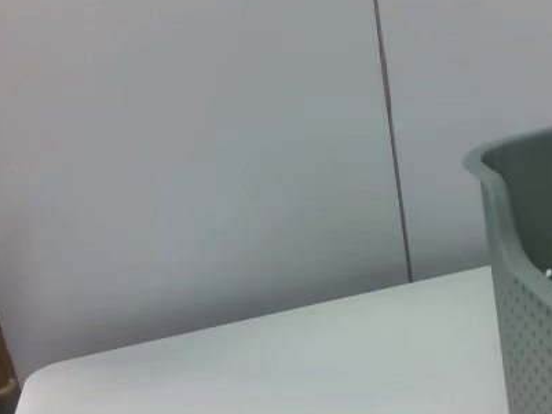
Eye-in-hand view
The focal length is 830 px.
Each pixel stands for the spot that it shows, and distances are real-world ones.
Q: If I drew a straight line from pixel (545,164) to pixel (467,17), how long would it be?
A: Just about 33.2 centimeters.
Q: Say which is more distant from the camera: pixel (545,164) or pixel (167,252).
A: Pixel (167,252), it's more distant.
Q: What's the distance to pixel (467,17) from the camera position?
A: I'd estimate 76.1 centimeters.
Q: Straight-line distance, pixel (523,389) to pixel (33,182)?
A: ~49.9 centimeters
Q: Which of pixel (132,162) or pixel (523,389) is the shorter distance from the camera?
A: Pixel (523,389) is closest.
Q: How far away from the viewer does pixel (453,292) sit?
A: The camera is 73.9 centimeters from pixel (453,292).
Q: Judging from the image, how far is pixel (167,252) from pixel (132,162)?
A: That's roughly 9.1 centimeters.
